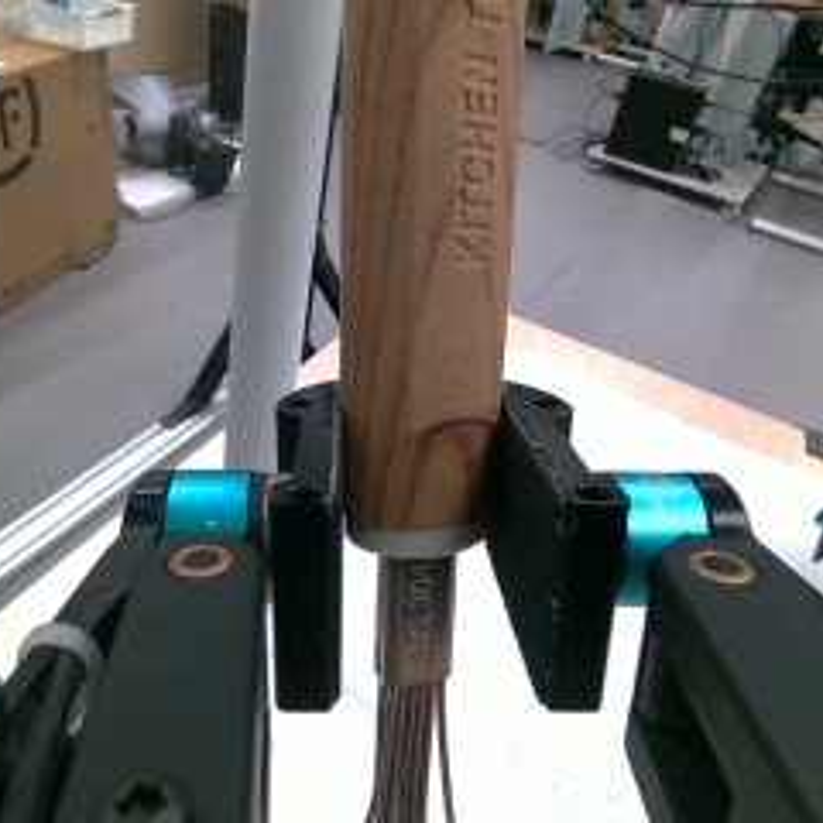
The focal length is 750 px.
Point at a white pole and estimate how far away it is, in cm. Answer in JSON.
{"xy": [293, 36], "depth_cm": 14.6}
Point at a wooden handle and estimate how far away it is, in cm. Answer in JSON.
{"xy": [420, 282], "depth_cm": 7.9}
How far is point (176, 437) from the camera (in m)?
1.51
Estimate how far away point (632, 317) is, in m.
2.14
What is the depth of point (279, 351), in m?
0.19
